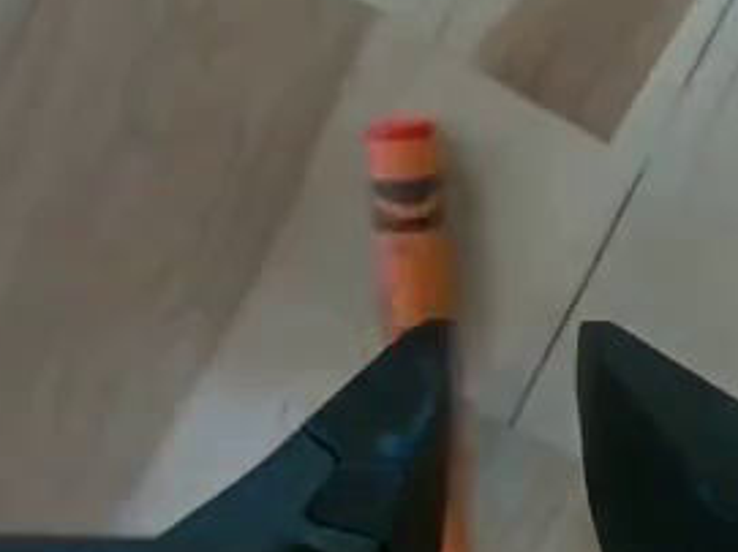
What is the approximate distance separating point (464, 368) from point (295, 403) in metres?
0.023

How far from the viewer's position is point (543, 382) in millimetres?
120

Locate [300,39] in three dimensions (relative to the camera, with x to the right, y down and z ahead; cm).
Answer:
(-0.8, -2.9, 10.7)

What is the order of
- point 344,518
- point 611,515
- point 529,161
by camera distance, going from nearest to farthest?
1. point 344,518
2. point 611,515
3. point 529,161

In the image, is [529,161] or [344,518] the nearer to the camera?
[344,518]

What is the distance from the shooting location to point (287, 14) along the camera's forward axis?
10.6 cm

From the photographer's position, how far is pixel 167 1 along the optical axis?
0.347ft

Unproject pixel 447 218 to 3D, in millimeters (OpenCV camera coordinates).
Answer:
(10, -7, 114)

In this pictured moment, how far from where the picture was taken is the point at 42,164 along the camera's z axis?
11.1 centimetres

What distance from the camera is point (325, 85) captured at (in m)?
0.109

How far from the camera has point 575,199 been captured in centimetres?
11.3

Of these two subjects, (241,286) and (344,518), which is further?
(241,286)

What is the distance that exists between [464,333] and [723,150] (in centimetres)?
4.2

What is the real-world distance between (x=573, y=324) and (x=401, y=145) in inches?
1.36

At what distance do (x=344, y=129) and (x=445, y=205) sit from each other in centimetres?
1.6

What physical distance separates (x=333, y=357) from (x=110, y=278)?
0.099 feet

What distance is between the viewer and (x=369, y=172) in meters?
0.111

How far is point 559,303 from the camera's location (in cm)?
11.7

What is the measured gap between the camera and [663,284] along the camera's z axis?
0.382ft

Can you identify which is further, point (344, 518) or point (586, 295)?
point (586, 295)

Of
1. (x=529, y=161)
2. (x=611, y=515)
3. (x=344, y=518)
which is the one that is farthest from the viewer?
(x=529, y=161)

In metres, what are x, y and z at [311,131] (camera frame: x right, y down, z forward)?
(-0.007, -0.018, 0.110)
